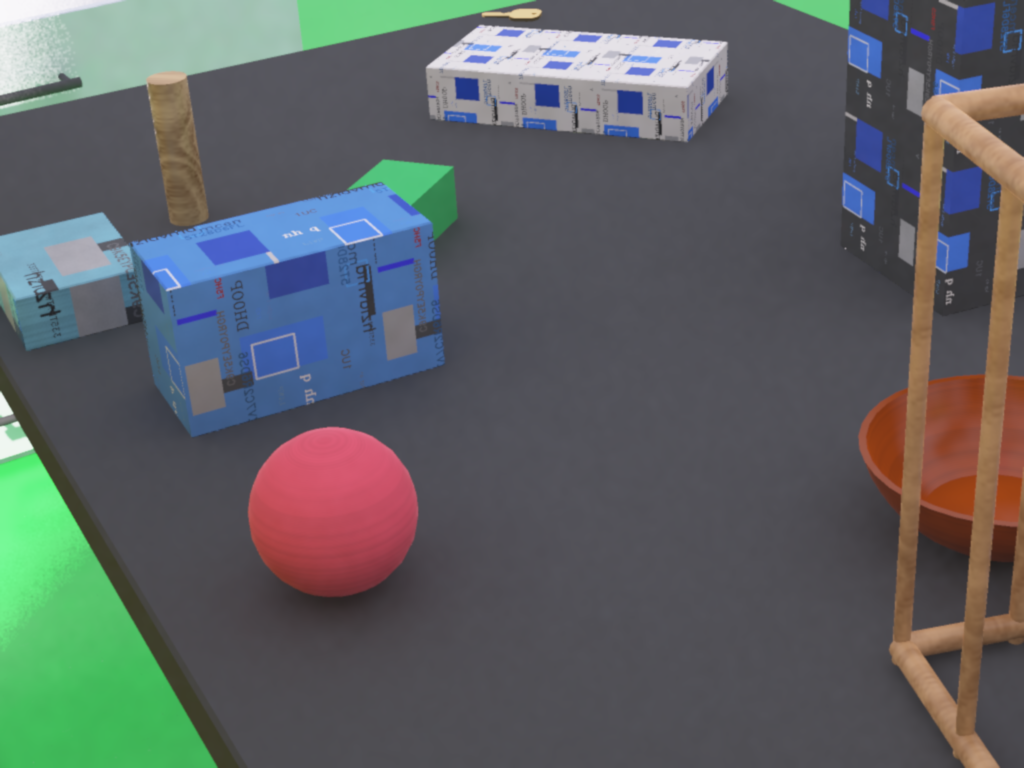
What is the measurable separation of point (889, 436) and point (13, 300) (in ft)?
1.477

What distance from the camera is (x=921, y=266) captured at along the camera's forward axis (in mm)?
550

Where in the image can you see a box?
(67, 281)

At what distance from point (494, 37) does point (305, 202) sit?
383 mm

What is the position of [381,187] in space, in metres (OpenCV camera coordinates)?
(-0.065, -0.098, 0.853)

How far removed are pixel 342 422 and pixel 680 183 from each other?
322 mm

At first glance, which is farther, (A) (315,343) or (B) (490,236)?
(B) (490,236)

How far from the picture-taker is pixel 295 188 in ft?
3.490

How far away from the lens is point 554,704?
2.035 ft

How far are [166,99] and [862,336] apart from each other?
419mm

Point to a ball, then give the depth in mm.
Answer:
(333, 512), 646 mm

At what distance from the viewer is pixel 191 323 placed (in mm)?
777

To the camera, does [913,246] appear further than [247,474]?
Yes

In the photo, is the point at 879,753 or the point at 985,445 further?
the point at 879,753

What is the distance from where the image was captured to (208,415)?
80.1cm

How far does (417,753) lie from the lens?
0.602 m

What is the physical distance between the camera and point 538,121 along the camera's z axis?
112.5 cm

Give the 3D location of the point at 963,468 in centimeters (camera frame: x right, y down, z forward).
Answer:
(19.2, 3.6, 72.9)

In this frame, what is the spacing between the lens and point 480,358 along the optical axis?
85.5 cm
